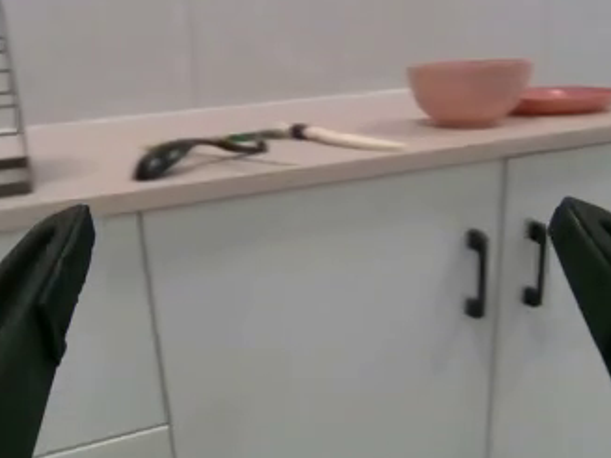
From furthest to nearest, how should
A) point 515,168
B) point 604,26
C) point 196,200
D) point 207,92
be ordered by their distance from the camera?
point 604,26, point 207,92, point 515,168, point 196,200

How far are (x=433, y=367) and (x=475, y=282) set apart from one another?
0.368 ft

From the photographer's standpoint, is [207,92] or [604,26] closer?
[207,92]

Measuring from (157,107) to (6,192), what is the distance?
0.613 metres

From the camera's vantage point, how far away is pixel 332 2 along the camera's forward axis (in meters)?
1.196

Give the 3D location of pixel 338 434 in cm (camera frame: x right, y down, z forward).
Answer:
(3.6, 23.4, 68.3)

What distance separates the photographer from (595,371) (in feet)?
2.734

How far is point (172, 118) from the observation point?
1062 millimetres

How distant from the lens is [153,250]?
54.7 cm

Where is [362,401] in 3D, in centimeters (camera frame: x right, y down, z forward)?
(6.4, 19.6, 68.6)

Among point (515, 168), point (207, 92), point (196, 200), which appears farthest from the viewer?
point (207, 92)

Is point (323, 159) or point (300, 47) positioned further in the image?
point (300, 47)

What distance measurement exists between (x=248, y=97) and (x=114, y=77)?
0.249 metres

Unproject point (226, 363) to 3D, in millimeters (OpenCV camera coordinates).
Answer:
(-80, 136, 605)

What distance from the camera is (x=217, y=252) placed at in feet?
1.877

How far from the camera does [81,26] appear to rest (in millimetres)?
1020

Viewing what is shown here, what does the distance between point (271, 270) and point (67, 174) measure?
0.759 ft

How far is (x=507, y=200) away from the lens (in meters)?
0.699

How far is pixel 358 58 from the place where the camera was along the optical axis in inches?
49.08

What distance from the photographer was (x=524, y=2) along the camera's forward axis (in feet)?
4.552

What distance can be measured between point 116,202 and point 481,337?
1.504 feet

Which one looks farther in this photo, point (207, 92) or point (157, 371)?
point (207, 92)

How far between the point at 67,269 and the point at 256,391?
1.757 feet
